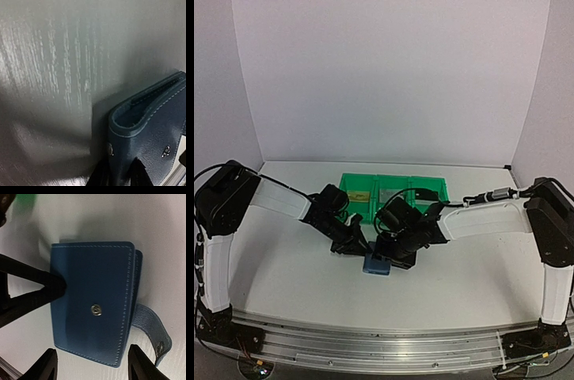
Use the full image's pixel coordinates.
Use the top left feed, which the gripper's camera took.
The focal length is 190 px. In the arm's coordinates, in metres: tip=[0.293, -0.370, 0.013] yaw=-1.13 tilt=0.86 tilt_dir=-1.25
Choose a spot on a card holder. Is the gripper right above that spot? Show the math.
Card holder: at (160, 125)
Going straight down, the gripper lands at: (118, 169)
Offset right in the picture: about 0.024 m
Offset up in the picture: about 0.022 m
Picture right, in the arm's axes = (cos(yaw), sin(yaw)) = (cos(-1.13), sin(-1.13)) = (0.427, -0.904)
Picture up, in the arm's axes = (-sin(yaw), cos(yaw)) = (0.904, 0.427)
Move = offset right * picture right + offset up * picture up = 0.024 * (0.427, -0.904) + 0.022 * (0.904, 0.427) = (0.030, -0.012) m
Target = tip + move = (0.293, -0.370) + (0.030, -0.012) = (0.323, -0.382) m
Distance to move = sqrt(0.030^2 + (-0.012)^2) = 0.032 m
Lined up (within 0.02 m)? 0.032 >= 0.02, so no
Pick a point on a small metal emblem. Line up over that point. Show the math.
Small metal emblem: at (165, 151)
Going straight down, the gripper lands at: (118, 169)
Offset right in the picture: about 0.037 m
Offset up in the picture: about -0.013 m (measured in the arm's xy plane; from this camera angle, the point appears above the landing spot)
Picture right, in the arm's axes = (cos(yaw), sin(yaw)) = (cos(-1.13), sin(-1.13)) = (0.427, -0.904)
Picture up, in the arm's axes = (-sin(yaw), cos(yaw)) = (0.904, 0.427)
Move = offset right * picture right + offset up * picture up = 0.037 * (0.427, -0.904) + (-0.013) * (0.904, 0.427) = (0.004, -0.039) m
Target = tip + move = (0.293, -0.370) + (0.004, -0.039) = (0.297, -0.409) m
Distance to move = sqrt(0.004^2 + (-0.039)^2) = 0.039 m
Already lined up (within 0.02 m)? 0.039 >= 0.02, so no
